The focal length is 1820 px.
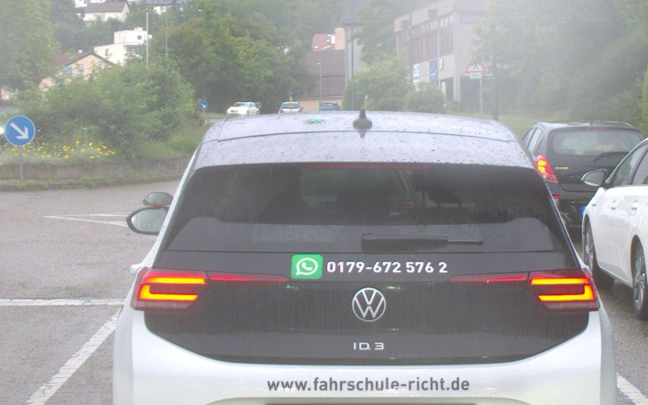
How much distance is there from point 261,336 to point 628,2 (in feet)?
135

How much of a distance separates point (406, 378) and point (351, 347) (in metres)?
0.20

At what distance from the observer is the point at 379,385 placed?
19.1 feet

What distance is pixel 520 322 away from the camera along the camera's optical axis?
6.01m

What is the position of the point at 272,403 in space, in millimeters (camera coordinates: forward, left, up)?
(5834, 164, -634)

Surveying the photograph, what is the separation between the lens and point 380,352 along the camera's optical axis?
586cm

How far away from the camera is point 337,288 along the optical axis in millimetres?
5879

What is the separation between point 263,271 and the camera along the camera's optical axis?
5.96m

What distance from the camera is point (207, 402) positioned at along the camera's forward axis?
19.3 ft

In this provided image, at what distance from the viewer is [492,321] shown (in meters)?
5.99

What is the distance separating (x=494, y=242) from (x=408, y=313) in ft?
1.30

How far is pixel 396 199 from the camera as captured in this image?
5890 millimetres

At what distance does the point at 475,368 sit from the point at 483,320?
0.53 ft

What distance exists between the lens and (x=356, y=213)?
19.2ft

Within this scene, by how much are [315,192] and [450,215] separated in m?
0.45

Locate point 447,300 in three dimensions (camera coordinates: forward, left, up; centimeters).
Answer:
(586, -40, -31)

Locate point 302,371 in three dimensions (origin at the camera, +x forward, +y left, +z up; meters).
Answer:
(5.85, 0.07, -0.54)

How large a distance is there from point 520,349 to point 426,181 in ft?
2.06
